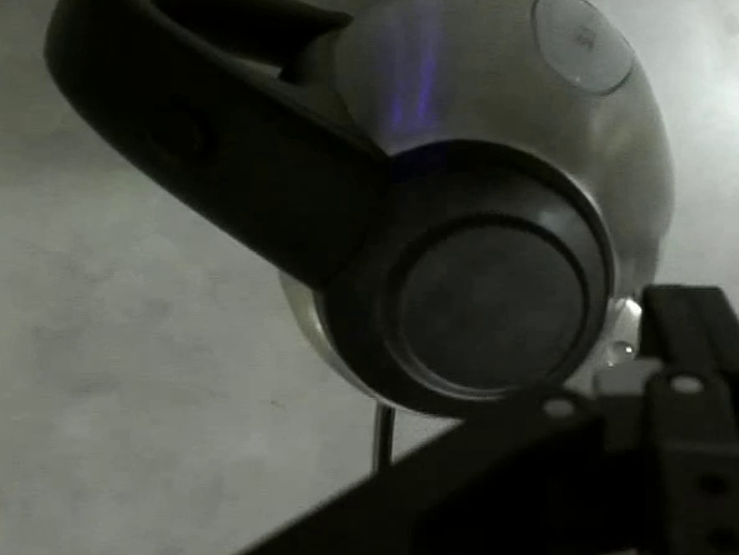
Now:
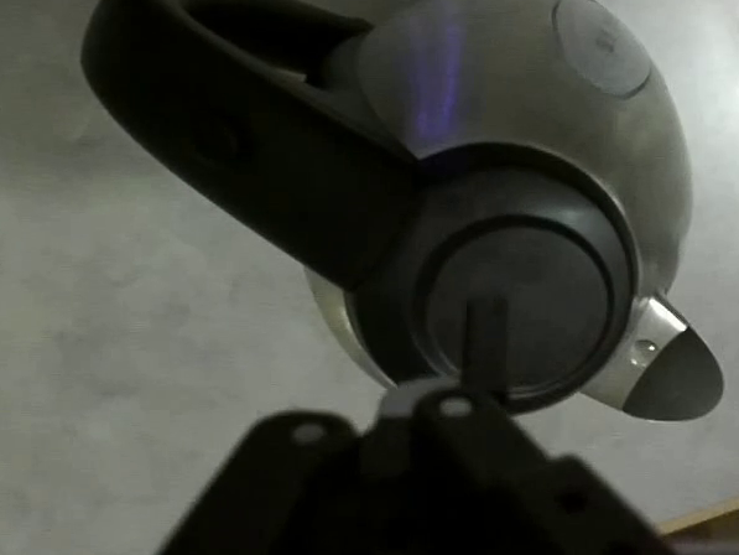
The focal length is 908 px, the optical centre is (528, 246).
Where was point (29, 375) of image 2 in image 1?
[6, 371]
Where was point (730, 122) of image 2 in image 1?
[717, 119]
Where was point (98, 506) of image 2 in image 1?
[76, 503]
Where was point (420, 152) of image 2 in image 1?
[391, 150]
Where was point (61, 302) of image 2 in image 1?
[38, 298]
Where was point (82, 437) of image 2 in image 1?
[60, 434]
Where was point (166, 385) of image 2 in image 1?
[145, 382]
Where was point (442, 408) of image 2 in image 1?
on the gripper
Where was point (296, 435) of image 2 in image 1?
on the gripper
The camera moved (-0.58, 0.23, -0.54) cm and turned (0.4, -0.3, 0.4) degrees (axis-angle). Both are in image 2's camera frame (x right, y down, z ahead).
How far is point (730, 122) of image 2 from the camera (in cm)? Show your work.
In image 1: (717, 119)
Lens distortion: small
With the camera's turn undone = (717, 119) rotated by (-0.4, 0.3, -0.4) degrees = (721, 124)
Parallax in x = 721 - 730 = -9 px, too small to triangulate
Depth ~ 46.3 cm
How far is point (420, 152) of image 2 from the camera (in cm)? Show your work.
In image 1: (391, 150)
Lens distortion: small
With the camera's turn undone = (391, 150) rotated by (-0.4, 0.3, -0.4) degrees = (395, 157)
Parallax in x = 395 - 420 = -25 px
Pixels from centre = 395 - 528 = -133 px
Depth = (focal length * move right - pixels from centre * move ahead) / parallax = (908 * (-0.58) - (-133) * (-0.54)) / (-25) = (-526.64 - 71.82) / (-25) = -598.46 / (-25) = 23.9 cm
